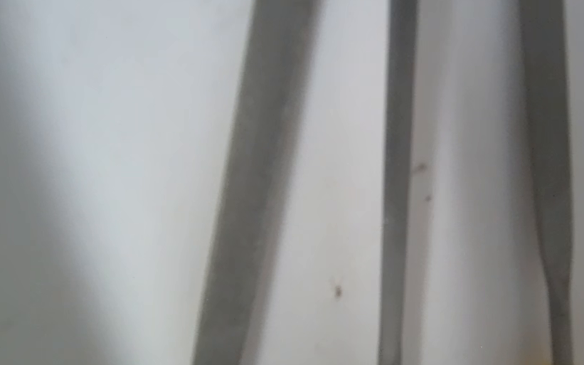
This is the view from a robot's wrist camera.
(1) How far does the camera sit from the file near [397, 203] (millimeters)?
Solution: 71 millimeters.
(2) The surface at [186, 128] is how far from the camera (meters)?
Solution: 0.066 meters.
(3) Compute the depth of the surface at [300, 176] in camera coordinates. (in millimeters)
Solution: 70 millimeters.
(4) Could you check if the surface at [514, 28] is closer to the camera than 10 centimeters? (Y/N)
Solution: Y.
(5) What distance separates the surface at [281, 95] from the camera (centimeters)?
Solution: 6.5 centimeters.
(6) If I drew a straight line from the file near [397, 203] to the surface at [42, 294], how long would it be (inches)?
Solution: 1.9 inches.
